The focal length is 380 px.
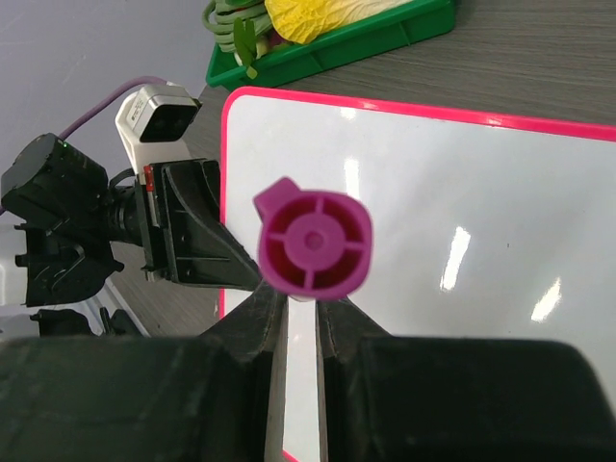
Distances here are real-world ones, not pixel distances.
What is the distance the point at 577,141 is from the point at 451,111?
0.058 metres

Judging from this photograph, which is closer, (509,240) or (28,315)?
(509,240)

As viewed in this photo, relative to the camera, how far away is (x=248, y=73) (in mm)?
498

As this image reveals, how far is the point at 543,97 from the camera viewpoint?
1.151ft

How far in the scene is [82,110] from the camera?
24.88 inches

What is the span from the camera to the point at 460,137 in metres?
0.192

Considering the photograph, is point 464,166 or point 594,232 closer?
point 594,232

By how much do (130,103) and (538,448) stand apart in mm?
316

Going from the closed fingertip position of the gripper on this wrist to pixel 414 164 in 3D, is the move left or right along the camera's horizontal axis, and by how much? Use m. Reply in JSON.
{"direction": "right", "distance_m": 0.062}

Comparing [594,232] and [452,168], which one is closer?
[594,232]

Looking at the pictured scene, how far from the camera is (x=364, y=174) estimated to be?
23.4 centimetres

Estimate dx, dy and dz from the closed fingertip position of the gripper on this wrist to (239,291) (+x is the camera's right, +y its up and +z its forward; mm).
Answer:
(-54, -31, 154)

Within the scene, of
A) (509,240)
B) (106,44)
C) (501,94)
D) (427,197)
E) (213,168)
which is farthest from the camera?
(106,44)

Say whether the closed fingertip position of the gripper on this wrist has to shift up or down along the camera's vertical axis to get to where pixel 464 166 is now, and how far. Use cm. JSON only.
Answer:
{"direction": "up", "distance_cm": 5.1}

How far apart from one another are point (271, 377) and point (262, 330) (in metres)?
0.015

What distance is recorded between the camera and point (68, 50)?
586mm

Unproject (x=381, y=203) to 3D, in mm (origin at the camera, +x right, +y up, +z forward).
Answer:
(44, 17, 230)

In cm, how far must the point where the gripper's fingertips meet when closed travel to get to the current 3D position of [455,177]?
10.4

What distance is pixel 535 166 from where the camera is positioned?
17.1 centimetres

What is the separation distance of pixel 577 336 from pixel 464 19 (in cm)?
39.0

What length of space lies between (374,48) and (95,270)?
40.3 cm

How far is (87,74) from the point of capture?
61.5cm

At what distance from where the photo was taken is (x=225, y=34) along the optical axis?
1.794ft

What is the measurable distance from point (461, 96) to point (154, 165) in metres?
0.315

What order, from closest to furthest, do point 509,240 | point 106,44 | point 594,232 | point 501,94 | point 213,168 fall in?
point 594,232
point 509,240
point 213,168
point 501,94
point 106,44

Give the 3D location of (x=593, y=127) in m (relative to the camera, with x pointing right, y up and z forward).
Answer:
(0.117, 0.043, 0.154)

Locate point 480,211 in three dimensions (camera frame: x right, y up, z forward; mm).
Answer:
(88, 10, 192)
